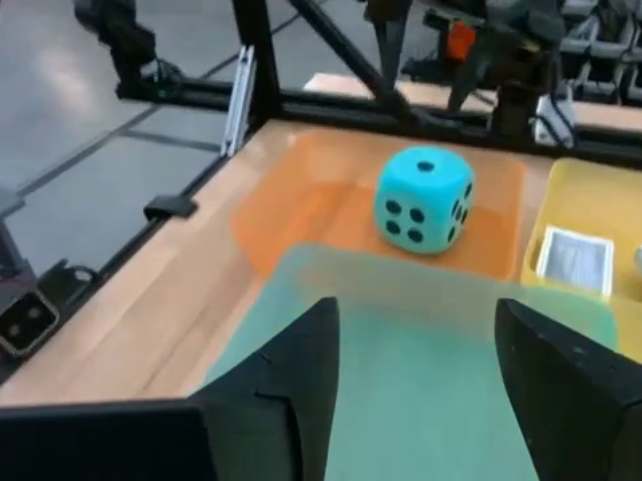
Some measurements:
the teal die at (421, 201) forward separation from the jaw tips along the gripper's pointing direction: 29.1cm
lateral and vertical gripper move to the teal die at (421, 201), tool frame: 2.6cm right; 4.6cm down
